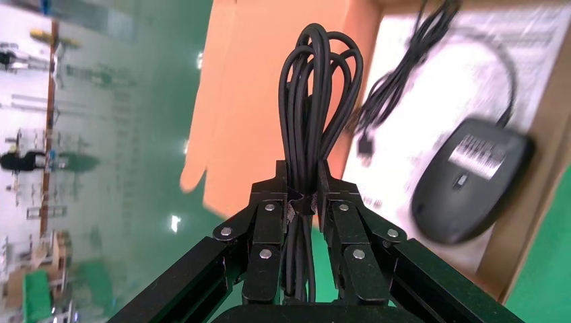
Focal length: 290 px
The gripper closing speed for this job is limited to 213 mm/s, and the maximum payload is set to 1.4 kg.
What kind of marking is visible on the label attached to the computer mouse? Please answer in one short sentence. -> The label bears a pattern of dark bars resembling a barcode.
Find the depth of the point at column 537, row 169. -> 0.217m
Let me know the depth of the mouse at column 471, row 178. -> 0.225m
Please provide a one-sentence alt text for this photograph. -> A black robotic gripper holds a bundled black cable near an open cardboard box in a workspace with a green surface.
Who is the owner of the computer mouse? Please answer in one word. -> Unknown
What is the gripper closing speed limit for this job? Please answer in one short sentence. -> The gripper closing speed is limited to 213 mm/s.
